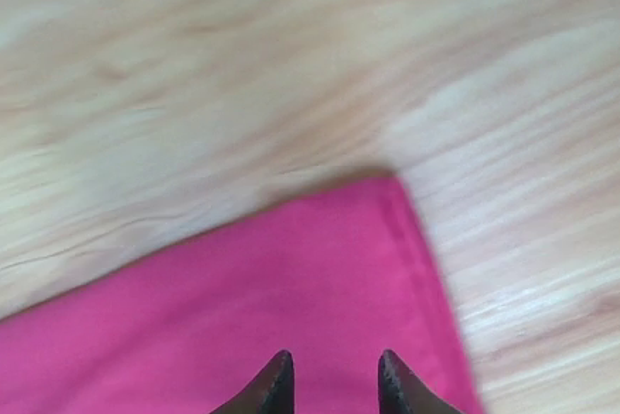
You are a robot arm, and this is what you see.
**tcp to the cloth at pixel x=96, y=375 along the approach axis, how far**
roughly 0.062 metres

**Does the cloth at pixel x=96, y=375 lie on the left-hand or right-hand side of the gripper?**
left

